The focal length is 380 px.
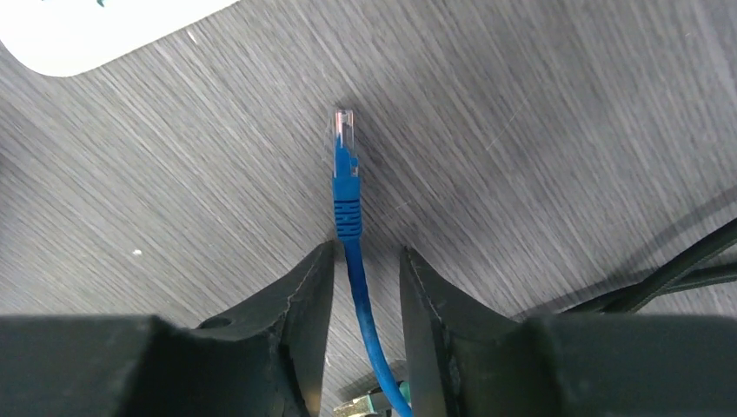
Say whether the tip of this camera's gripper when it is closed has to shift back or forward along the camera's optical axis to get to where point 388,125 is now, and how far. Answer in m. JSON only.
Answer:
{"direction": "back", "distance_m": 0.019}

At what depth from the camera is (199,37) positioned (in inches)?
4.73

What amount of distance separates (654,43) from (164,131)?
6.51 inches

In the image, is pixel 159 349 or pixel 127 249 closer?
pixel 159 349

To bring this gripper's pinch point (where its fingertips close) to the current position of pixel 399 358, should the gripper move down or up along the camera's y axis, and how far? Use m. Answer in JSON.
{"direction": "down", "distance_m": 0.053}

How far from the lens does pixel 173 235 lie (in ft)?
0.50

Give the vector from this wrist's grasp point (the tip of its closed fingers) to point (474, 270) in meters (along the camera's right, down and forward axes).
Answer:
(0.046, 0.008, 0.005)

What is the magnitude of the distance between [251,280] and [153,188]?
0.174ft

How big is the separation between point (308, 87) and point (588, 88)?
3.66 inches

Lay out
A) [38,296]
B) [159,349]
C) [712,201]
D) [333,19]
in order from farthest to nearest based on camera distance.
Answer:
[38,296] → [712,201] → [333,19] → [159,349]

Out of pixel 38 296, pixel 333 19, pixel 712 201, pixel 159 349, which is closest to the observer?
pixel 159 349

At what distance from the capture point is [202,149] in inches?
5.36

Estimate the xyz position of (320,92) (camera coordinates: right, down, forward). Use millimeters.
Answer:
(-17, -39, 126)

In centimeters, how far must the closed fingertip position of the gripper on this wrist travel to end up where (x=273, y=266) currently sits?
3.9

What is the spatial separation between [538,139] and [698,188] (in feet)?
0.21

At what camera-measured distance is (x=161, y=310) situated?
0.17 m

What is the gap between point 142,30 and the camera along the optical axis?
4.70 inches

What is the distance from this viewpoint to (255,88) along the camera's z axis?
0.13 metres

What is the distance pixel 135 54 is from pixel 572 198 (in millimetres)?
161

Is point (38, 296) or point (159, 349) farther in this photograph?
point (38, 296)

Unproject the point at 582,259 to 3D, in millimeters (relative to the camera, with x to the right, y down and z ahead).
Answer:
(85, 20, 150)

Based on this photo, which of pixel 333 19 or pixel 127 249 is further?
pixel 127 249

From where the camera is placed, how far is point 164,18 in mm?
118

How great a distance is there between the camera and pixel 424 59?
121mm

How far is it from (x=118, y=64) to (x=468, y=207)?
0.433ft

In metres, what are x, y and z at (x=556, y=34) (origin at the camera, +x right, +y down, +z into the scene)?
(0.058, -0.055, 0.116)

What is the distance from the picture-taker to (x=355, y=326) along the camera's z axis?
0.17 m
